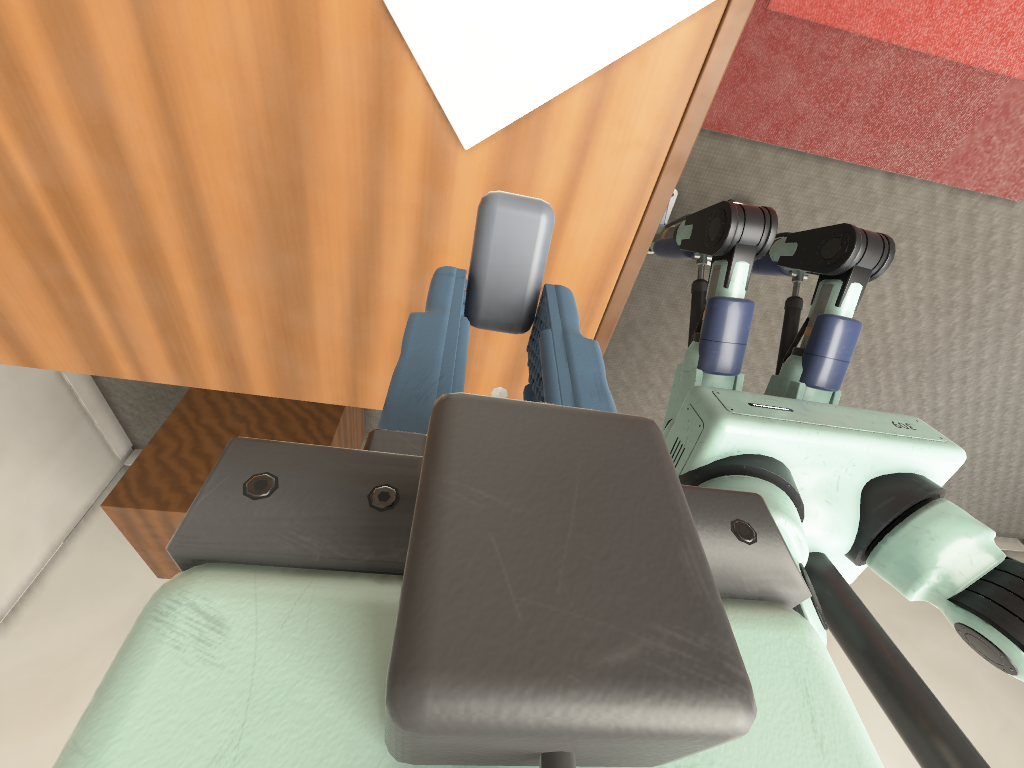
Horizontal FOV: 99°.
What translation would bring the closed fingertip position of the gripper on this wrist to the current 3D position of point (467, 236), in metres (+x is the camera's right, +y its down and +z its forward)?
(-0.029, -0.084, 0.173)

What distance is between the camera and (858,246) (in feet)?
2.24

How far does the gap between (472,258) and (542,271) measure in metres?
0.02

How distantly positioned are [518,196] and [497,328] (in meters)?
0.04

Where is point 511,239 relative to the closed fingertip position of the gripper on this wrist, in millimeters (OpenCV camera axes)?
(4, -19, -19)

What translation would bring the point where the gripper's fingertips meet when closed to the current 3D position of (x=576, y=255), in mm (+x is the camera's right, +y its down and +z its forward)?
(55, -74, 185)

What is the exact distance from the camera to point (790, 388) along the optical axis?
2.460 feet

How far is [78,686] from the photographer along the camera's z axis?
1.15 metres

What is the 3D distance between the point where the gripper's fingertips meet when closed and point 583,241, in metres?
0.20

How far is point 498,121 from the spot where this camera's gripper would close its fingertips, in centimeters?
18.3

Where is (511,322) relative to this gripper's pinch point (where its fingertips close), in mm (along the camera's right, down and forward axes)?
(4, 5, -8)

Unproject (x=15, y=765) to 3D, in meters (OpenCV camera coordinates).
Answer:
(-1.160, 0.892, 1.027)

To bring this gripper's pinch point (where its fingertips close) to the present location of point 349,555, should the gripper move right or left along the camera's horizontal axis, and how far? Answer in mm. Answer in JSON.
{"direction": "left", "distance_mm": 18}

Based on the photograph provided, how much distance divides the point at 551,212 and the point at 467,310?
0.135 ft

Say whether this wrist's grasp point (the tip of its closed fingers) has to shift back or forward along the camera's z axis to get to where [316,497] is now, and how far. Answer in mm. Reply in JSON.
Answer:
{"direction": "back", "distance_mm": 91}

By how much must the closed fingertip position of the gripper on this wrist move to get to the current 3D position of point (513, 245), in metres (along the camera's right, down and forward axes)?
(0.005, -0.017, -0.018)

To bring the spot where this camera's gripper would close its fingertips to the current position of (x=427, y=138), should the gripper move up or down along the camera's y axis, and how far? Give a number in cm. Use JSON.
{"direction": "up", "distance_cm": 13.3}

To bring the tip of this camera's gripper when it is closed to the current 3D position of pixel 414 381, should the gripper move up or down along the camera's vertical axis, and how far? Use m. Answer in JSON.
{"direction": "down", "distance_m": 0.026}

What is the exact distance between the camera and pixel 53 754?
3.448 feet

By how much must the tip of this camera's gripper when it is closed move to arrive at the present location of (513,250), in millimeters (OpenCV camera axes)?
(5, -16, -17)
